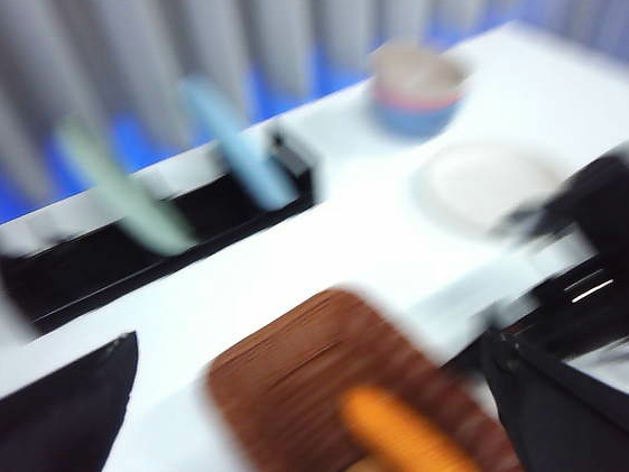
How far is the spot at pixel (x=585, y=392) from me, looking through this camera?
9.5 centimetres
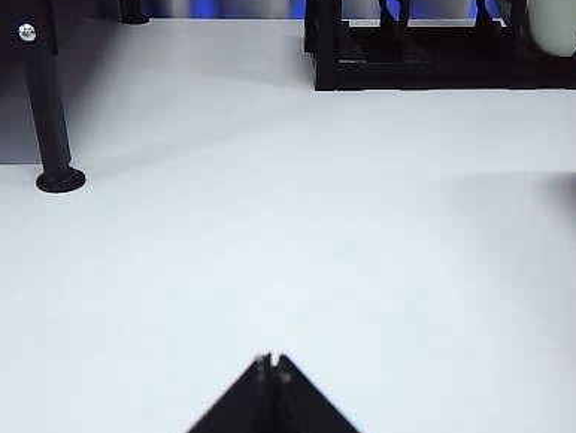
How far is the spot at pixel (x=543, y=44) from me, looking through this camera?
55.7 centimetres
